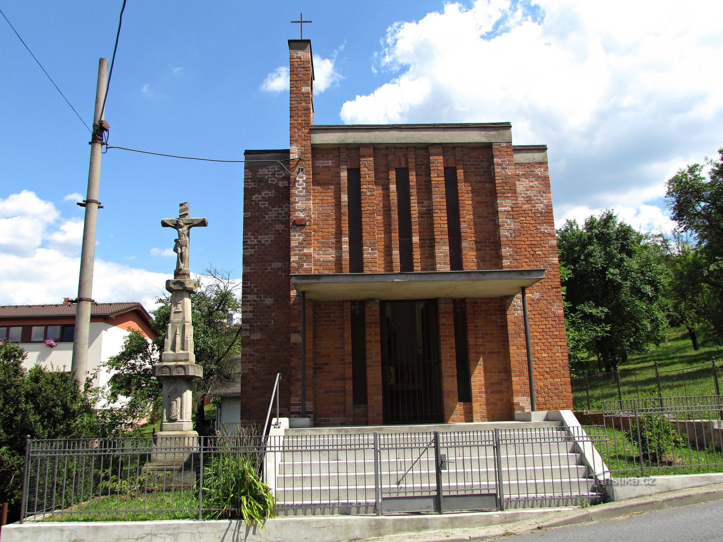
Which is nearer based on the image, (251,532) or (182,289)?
(251,532)

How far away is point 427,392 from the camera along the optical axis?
38.6 ft

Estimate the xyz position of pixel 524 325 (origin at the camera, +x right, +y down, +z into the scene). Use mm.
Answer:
(3707, 1229, 11492)

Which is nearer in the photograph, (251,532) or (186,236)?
(251,532)

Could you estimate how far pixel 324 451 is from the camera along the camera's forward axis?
7.75 m

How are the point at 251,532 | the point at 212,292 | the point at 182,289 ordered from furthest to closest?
the point at 212,292 > the point at 182,289 > the point at 251,532

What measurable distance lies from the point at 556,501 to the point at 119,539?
245 inches

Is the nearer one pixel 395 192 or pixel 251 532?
pixel 251 532

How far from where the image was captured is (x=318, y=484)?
25.8 ft

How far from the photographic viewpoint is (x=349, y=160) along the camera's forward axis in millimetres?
12625

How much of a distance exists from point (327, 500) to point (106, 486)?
4.11 meters

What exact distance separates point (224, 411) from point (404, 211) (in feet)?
38.9

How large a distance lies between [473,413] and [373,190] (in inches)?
224

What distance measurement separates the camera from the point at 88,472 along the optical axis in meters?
8.37

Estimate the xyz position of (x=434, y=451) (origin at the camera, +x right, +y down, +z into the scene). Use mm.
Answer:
(1186, 2943, 8227)

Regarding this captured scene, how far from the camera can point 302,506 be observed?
7211 millimetres

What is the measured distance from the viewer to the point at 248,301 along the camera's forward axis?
1254 centimetres

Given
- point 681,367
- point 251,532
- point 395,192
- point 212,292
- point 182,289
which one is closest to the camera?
point 251,532

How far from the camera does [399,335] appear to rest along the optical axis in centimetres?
1197

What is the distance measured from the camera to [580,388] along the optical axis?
64.5 ft

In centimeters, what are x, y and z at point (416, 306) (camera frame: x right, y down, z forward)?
(132, 85, 1212)

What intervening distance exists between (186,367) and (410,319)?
513cm

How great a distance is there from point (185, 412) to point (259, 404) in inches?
90.6
